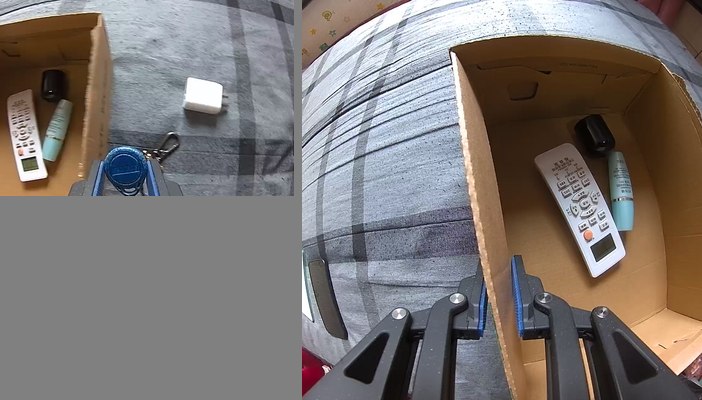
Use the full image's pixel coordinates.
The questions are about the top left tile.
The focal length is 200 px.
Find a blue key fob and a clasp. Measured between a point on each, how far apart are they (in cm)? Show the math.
Blue key fob: pixel (125, 169), depth ≈ 11.7 cm
Clasp: pixel (167, 145), depth ≈ 26.6 cm
Difference across the image ≈ 5.7 cm
Depth difference = 26.6 - 11.7 = 14.9 cm
Distance = sqrt(difference across the image^2 + depth difference^2) = sqrt(5.7^2 + 14.9^2) = 16.0 cm
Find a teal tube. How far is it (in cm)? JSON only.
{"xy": [57, 131], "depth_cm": 26.2}
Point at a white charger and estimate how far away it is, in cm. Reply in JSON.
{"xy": [203, 95], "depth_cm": 25.4}
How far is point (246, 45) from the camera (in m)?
0.282
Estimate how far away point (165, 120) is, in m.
0.272
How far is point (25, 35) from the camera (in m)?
0.225
